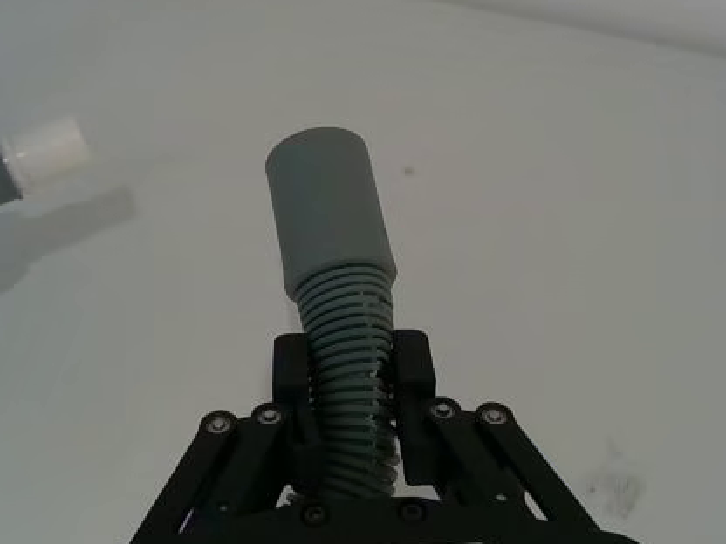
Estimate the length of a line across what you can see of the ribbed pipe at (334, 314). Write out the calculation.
Physical span ≈ 2.3 cm
Edges: (301, 320), (391, 305)
Apparent span = sqrt((391 - 301)^2 + (320 - 305)^2) = 91 px
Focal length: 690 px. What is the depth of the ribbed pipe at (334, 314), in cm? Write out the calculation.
Distance from the camera = focal length * physical span / apparent span = 690 * 2.3 / 91 = 17.4 cm
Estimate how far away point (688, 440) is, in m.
0.23
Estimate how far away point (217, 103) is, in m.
0.34
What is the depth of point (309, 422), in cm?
15.5
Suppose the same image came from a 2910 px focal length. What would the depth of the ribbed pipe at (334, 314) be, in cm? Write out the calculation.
Distance from the camera = focal length * physical span / apparent span = 2910 * 2.3 / 91 = 73.5 cm
